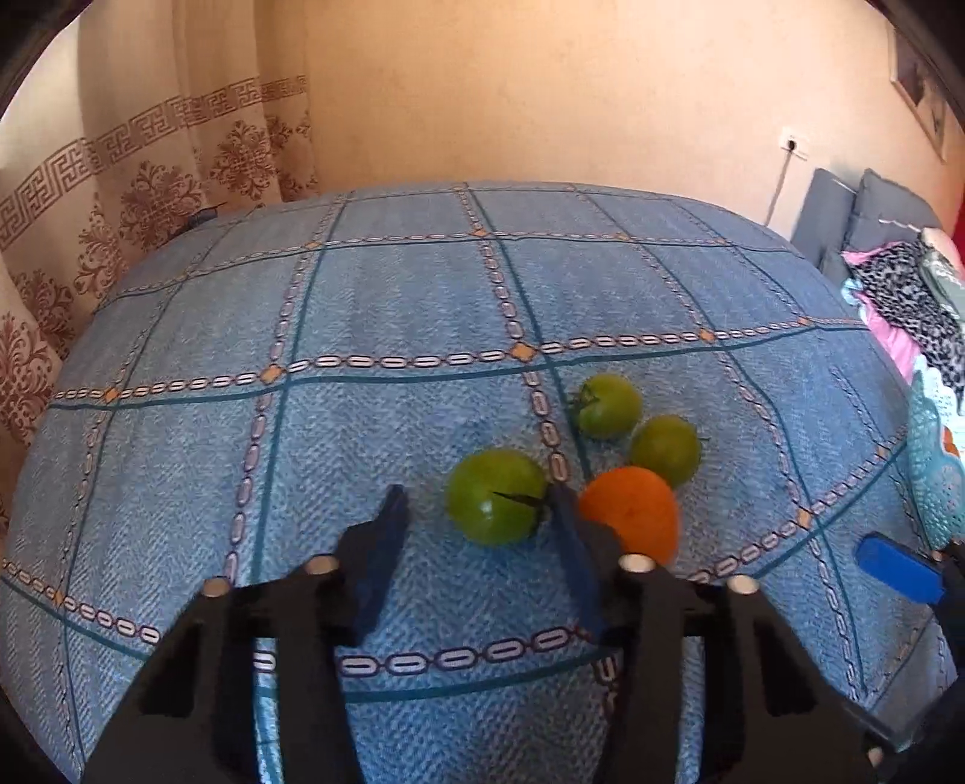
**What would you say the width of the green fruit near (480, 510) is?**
3.0 centimeters

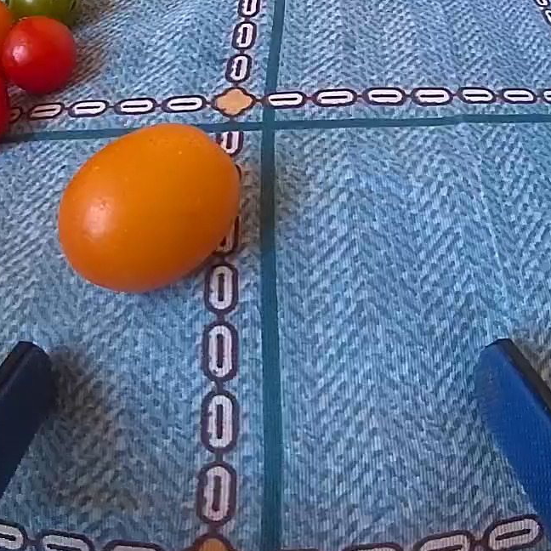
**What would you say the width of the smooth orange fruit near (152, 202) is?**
4.4 centimeters

